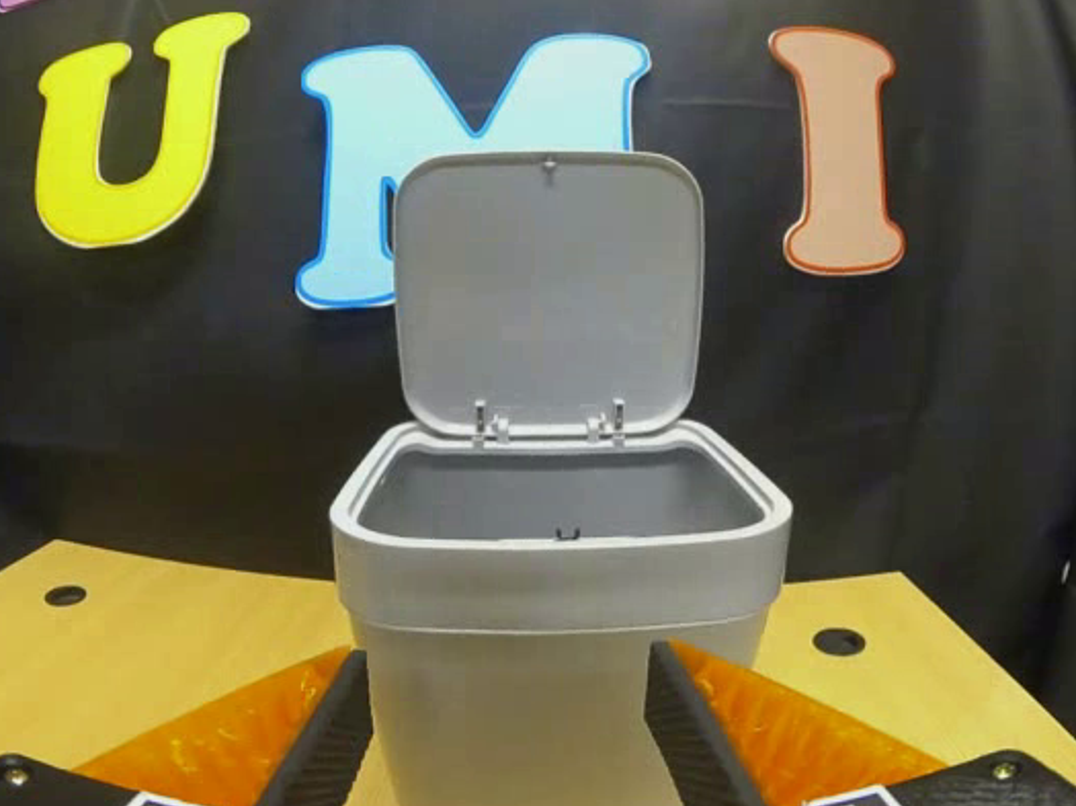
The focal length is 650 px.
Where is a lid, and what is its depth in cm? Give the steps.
Location: (548, 251)
Edges: (396, 294), (699, 294)
Apparent span = 699 − 396 = 303 px
Physical span ≈ 18.8 cm
Depth = focal length × physical span ÷ apparent span = 650 × 18.8 ÷ 303 = 40.3 cm
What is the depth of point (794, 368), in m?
0.631
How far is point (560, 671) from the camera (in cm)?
25.6
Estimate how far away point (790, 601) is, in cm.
65.2
